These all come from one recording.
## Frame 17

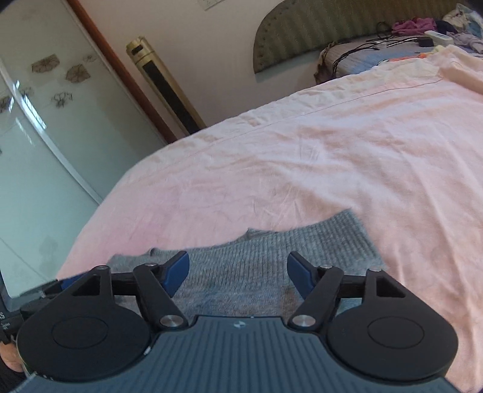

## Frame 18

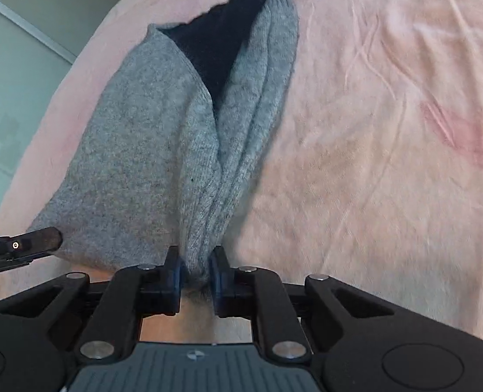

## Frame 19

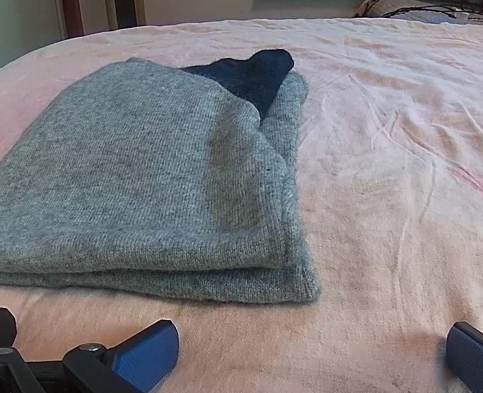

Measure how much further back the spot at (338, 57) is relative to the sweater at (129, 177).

Approx. 23.9 cm.

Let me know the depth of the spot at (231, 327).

Approx. 14.9 cm.

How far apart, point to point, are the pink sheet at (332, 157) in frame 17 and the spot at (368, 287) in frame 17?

Approx. 21.5 cm.

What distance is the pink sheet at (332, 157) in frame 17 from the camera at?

Approx. 25.5 cm.

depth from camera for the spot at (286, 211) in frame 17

Approx. 23.5 cm.

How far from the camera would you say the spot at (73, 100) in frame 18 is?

Approx. 51.5 cm.

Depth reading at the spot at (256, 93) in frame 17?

Approx. 121.5 cm.

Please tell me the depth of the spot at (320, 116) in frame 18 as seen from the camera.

Approx. 19.2 cm.

